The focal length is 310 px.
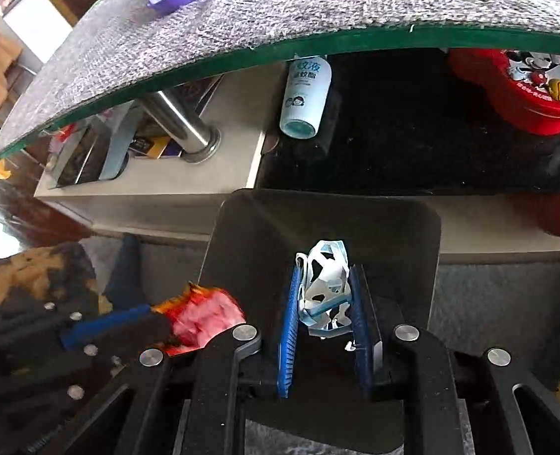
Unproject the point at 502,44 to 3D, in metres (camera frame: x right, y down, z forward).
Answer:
(0.079, -0.065, 0.073)

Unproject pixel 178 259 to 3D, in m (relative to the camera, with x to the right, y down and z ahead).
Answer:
(-0.199, 0.064, 0.577)

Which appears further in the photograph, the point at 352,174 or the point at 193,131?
the point at 193,131

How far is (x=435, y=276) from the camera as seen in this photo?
0.191 m

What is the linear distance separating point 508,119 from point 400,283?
0.193m

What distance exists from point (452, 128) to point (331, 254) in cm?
20.1

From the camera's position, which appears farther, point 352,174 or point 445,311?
point 445,311

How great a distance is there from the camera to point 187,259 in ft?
1.864

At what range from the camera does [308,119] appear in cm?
26.8

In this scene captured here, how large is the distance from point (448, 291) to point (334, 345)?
26.1 centimetres

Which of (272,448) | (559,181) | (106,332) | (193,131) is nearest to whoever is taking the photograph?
(106,332)

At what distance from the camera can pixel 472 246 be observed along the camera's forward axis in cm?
33.1

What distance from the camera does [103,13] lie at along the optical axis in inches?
13.15

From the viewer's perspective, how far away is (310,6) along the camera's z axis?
0.104m

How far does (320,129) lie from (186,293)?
0.678 ft

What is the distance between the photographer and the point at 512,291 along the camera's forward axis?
1.097ft

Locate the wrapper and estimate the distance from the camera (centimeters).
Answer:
(211, 311), 16.6 centimeters

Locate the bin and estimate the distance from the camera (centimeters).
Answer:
[261, 231], 25.9 centimeters

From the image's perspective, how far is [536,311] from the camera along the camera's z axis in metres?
0.307
